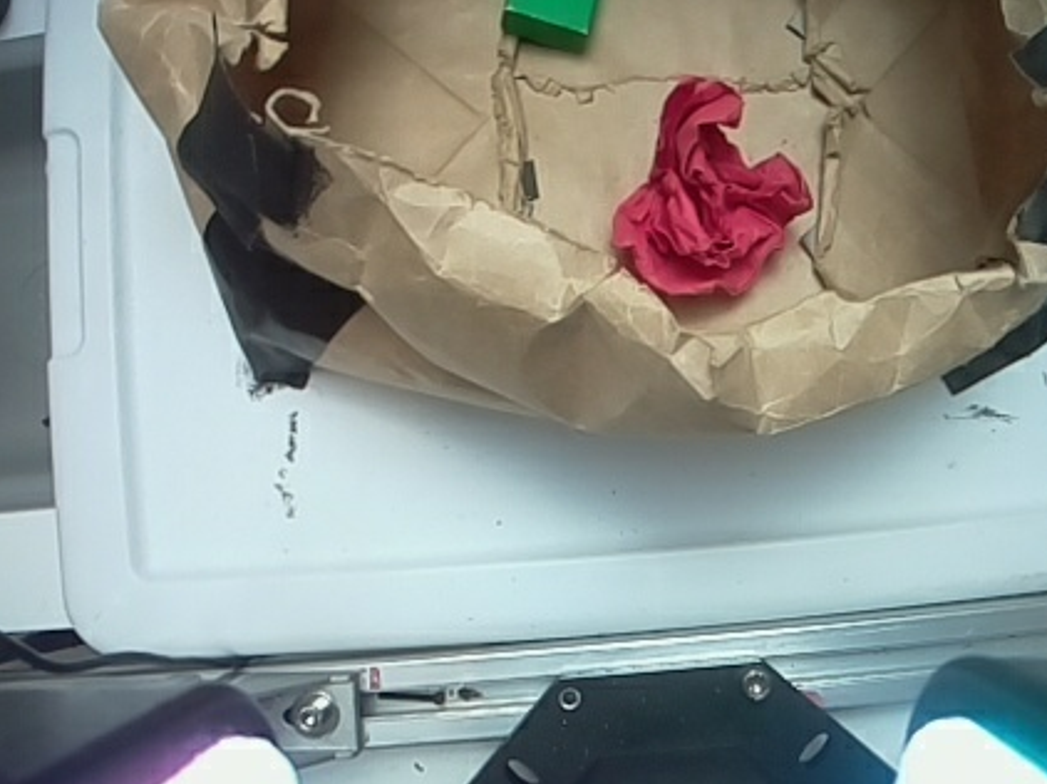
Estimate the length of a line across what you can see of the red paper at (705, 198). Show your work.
True span ~ 4.9 cm
Edge pixels: (652, 162), (779, 249)
Apparent span = sqrt((779 - 652)**2 + (249 - 162)**2) = 154 px
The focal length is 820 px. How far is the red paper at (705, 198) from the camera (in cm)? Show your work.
Depth = focal length * true span / apparent span = 820 * 4.9 / 154 = 26.1 cm
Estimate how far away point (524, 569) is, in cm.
27.5
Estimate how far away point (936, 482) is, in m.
0.274
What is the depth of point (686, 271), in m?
0.259
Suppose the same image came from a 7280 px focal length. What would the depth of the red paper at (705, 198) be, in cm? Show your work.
Depth = focal length * true span / apparent span = 7280 * 4.9 / 154 = 231.6 cm
